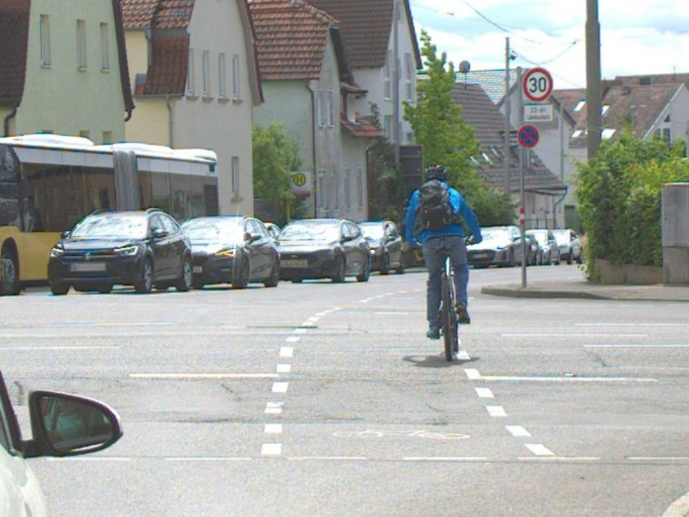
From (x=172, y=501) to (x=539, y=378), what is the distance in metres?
11.1

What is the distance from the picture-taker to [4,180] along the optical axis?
53.7 meters

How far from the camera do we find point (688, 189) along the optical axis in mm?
50148

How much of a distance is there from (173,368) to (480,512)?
11373 millimetres

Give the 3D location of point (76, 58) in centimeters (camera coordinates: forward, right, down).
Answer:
(7731, -669, -498)

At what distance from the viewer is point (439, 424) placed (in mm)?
21572

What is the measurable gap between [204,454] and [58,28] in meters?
57.7

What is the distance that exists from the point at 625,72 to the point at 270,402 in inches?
1394

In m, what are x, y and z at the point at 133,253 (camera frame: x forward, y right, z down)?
(53.76, -3.66, -0.08)

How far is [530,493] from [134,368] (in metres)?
10.3

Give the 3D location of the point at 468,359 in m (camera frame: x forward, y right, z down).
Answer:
(28.25, 1.12, 0.91)

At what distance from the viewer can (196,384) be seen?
82.1 feet

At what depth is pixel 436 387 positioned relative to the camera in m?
25.6

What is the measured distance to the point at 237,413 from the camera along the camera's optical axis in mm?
22057

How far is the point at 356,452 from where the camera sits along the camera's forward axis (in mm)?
19024

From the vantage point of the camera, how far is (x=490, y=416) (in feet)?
74.6

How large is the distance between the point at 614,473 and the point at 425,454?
164cm

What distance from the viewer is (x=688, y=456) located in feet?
62.8
